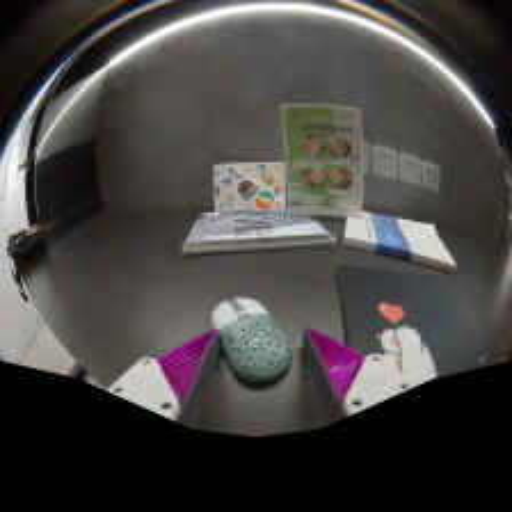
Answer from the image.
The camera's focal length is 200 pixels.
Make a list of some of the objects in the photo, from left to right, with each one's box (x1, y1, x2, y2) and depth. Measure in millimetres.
- stacked book: [183, 210, 336, 256], 439 mm
- green computer mouse: [213, 297, 293, 382], 145 mm
- white illustrated card: [213, 162, 286, 213], 565 mm
- stacked book: [343, 213, 457, 272], 397 mm
- white wall socket: [373, 146, 398, 178], 465 mm
- white wall socket: [400, 153, 423, 185], 443 mm

